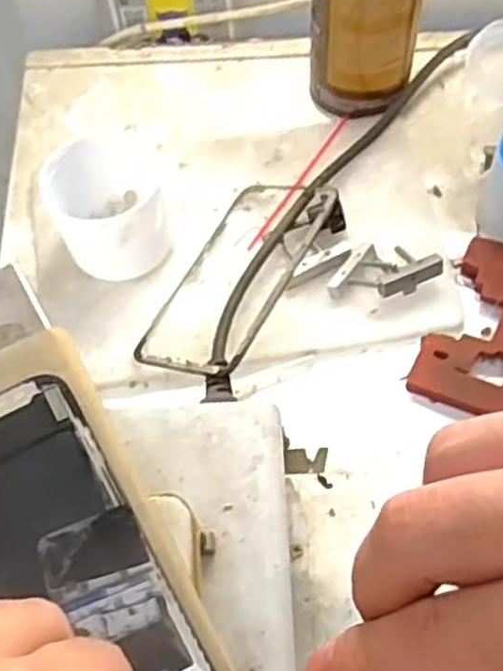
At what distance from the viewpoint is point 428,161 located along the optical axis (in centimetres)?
50.4

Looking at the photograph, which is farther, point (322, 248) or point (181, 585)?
point (322, 248)

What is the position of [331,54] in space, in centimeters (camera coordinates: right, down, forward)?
(4.8, -16.1, 49.8)

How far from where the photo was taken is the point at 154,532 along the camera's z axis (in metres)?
0.218

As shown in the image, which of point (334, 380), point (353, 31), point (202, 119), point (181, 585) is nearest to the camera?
point (181, 585)

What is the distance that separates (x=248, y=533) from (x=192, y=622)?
89 mm

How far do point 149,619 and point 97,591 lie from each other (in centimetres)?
1.8

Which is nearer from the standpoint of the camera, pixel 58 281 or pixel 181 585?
pixel 181 585

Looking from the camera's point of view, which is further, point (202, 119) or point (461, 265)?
point (202, 119)

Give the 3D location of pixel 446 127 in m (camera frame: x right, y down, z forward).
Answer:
(0.126, -0.127, 0.526)

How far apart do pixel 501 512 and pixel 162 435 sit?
193 millimetres

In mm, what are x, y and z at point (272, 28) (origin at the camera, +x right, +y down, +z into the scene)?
(14, -199, 569)

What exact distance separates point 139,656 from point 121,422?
13.2cm

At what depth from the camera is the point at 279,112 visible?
1.784 feet

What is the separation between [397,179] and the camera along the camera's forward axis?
19.36 inches

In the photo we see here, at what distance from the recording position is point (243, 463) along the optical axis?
30.2 centimetres

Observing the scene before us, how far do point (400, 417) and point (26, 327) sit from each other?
22.2 centimetres

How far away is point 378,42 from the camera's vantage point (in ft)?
1.615

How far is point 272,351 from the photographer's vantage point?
43.1 cm

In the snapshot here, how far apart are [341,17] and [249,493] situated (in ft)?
1.008

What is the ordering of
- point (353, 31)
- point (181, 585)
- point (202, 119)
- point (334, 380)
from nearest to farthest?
point (181, 585) < point (334, 380) < point (353, 31) < point (202, 119)

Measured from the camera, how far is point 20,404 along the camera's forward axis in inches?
9.53

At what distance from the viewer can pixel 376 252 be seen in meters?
0.455
